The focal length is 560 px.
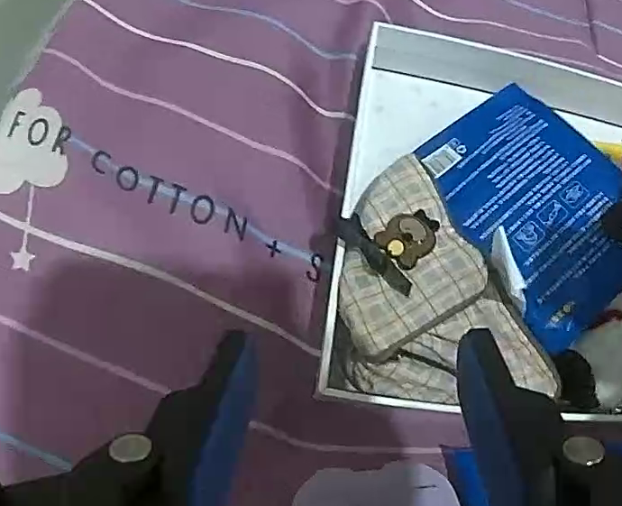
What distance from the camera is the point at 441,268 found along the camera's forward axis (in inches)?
8.98

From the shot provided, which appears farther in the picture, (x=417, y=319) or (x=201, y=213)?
(x=201, y=213)

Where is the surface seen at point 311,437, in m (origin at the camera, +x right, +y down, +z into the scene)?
(-0.001, 0.079, 0.227)

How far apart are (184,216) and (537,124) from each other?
0.607 feet

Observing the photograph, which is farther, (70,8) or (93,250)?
(70,8)

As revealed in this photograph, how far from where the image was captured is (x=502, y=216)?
24.7cm

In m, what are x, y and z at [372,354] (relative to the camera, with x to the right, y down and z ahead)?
(0.024, 0.040, 0.213)

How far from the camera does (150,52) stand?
27.6 cm

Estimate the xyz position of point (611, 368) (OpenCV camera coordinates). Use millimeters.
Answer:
(140, 57, 230)

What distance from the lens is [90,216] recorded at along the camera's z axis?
0.232 m

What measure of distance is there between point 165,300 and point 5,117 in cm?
12.2

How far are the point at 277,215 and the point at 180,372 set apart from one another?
89 mm

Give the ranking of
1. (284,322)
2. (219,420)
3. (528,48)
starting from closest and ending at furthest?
(219,420) < (284,322) < (528,48)

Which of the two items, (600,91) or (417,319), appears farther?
(600,91)

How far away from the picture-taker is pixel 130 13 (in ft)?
0.923

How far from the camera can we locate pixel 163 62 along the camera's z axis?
0.276 m

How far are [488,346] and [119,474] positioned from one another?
75 mm

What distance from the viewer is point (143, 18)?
0.933 ft

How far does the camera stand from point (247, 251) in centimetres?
25.3

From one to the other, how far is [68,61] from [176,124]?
0.220 feet

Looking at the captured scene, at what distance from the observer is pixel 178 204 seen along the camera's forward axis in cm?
24.9

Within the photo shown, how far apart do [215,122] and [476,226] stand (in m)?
0.137

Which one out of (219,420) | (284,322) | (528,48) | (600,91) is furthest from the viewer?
(528,48)
